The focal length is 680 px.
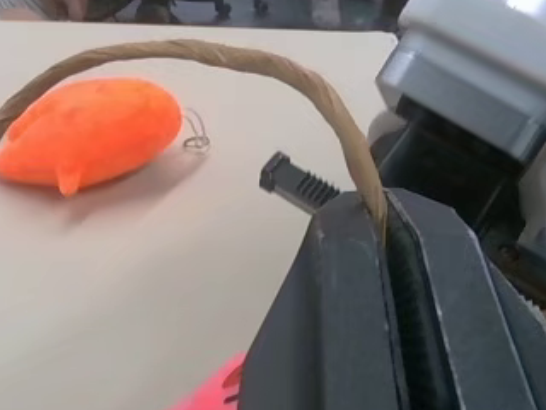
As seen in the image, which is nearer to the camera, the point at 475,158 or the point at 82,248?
the point at 475,158

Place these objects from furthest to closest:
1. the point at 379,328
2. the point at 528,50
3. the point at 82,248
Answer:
the point at 82,248 > the point at 528,50 > the point at 379,328

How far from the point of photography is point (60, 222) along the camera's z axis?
1.254 feet

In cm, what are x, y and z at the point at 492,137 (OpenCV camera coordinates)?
(5.3, -1.6, 15.9)

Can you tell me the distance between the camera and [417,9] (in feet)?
0.530

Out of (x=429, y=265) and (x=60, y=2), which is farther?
(x=60, y=2)

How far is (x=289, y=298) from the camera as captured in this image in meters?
0.073

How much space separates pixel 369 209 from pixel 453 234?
1.1 cm

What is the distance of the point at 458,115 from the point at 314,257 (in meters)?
0.101

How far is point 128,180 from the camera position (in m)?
0.417

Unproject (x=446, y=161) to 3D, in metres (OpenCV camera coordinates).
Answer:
(0.044, -0.011, 0.170)

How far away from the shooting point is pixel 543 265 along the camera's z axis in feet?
0.672

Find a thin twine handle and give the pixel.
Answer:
(94, 58)

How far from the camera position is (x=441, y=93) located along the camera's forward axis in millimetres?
162

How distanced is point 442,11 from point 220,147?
305mm

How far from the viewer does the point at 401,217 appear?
0.080 metres

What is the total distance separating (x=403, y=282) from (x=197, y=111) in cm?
43.1

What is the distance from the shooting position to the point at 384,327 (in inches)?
2.52
